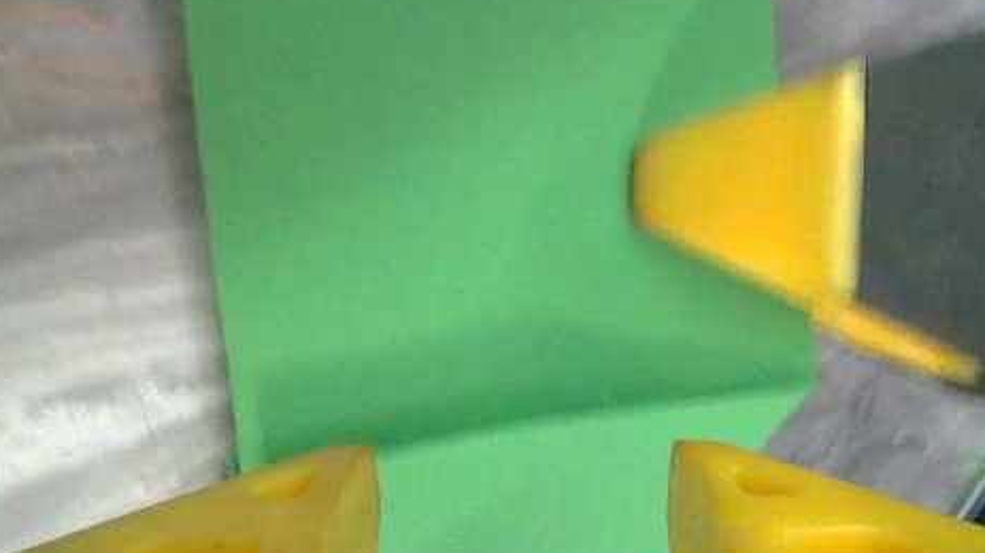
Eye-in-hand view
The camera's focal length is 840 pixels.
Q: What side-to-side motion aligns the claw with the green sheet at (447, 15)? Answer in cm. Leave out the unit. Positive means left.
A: +1.2
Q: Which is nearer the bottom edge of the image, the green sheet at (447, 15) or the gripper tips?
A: the gripper tips
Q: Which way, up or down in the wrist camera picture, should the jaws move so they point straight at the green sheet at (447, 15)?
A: up
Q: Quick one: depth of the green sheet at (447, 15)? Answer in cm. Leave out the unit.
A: 13.9
